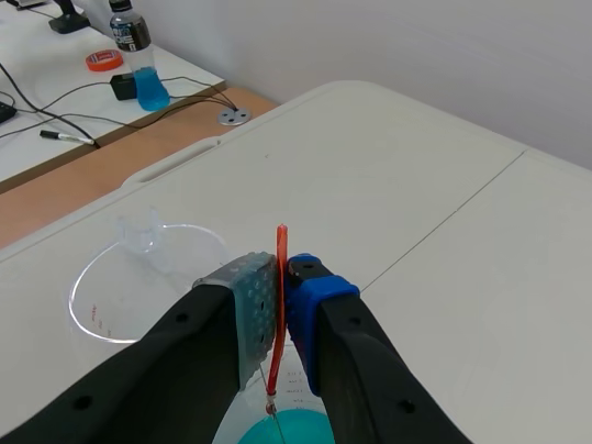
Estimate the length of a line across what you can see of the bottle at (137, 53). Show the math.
Real span ≈ 5.9 cm
Edges: (124, 58), (151, 49)
Span in pixels = √((151 - 124)² + (58 - 49)²) = 28 px
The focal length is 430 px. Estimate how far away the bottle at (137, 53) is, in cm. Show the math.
Distance from the camera = focal length · real span / span in pixels = 430 · 5.9 / 28 = 90.6 cm
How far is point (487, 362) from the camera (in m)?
0.307
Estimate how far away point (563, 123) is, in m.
0.563
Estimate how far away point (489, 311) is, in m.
0.335
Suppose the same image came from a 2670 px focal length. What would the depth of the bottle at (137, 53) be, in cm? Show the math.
Distance from the camera = focal length · real span / span in pixels = 2670 · 5.9 / 28 = 562.6 cm
